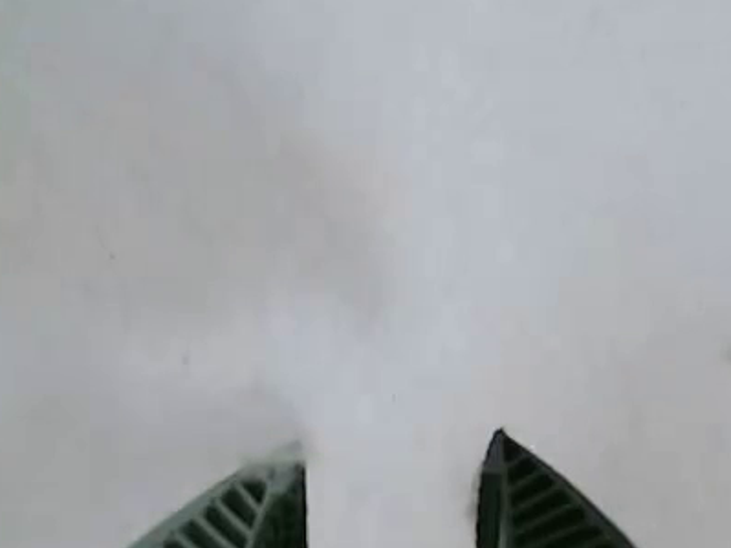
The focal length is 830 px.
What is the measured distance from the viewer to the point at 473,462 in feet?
0.519

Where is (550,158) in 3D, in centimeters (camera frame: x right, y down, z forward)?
(3.5, -2.2, 16.0)

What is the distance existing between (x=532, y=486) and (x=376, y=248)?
55 mm

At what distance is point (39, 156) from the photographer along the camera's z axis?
146 millimetres

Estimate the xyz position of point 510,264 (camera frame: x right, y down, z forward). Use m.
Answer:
(0.028, -0.002, 0.159)

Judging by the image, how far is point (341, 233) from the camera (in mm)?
154

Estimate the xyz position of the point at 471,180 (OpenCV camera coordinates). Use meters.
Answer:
(0.020, -0.018, 0.158)

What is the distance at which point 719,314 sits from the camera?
165 mm

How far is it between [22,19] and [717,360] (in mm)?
144

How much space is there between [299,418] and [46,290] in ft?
0.166

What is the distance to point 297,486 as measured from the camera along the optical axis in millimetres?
122

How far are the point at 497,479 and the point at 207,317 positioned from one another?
0.060m

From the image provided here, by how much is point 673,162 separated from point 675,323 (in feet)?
0.103

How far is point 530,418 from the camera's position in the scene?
16.0 centimetres

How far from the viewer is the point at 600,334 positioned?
0.162 meters

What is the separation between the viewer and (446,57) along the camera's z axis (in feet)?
0.515

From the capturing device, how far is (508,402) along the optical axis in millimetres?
159

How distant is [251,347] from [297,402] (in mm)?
13
